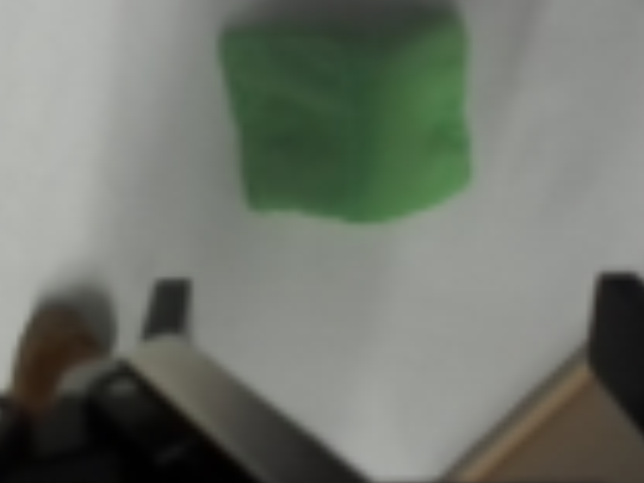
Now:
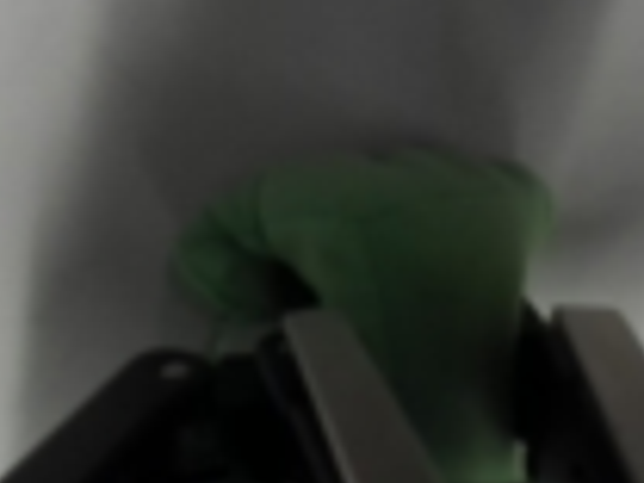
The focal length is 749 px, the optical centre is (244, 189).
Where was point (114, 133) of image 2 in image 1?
[198, 0]
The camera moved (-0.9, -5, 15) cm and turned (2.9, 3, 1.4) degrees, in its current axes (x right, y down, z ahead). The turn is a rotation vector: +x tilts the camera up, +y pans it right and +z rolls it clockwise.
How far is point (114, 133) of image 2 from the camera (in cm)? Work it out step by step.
Same point in image 1: (198, 0)
Lens distortion: small
Corrected for the turn = (198, 0) rotated by (-2.9, -3, -1.4) degrees = (155, 41)
Disparity in y = 41 - 133 = -92 px
Pixels from centre = 41 - 189 = -148 px
Depth = (focal length × move down - pixels from centre × move ahead) / disparity = (749 × (-5) - (-148) × 15) / (-92) = (-3745 - (-2220)) / (-92) = -1525 / (-92) = 16.6 cm
